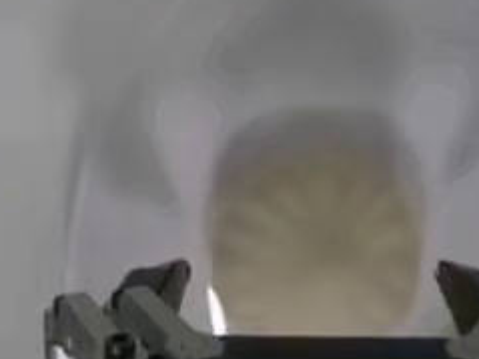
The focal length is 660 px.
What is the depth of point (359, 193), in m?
0.263
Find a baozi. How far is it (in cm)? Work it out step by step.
Position in the image: (315, 217)
Opposite edges: (209, 240), (419, 240)
Size in pixels = 419 - 209 = 210 px
Physical size ≈ 8.4 cm
Depth = focal length · physical size / size in pixels = 660 · 8.4 / 210 = 26.4 cm
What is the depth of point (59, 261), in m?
0.258
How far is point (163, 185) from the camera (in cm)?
25.6
